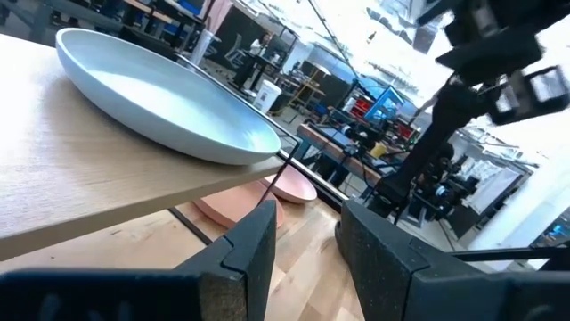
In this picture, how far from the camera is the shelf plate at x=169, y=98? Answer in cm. 28.5
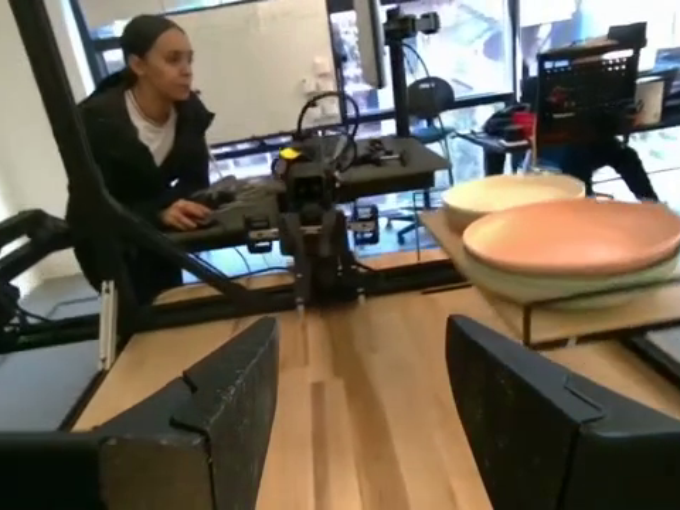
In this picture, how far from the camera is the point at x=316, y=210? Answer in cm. 61.8
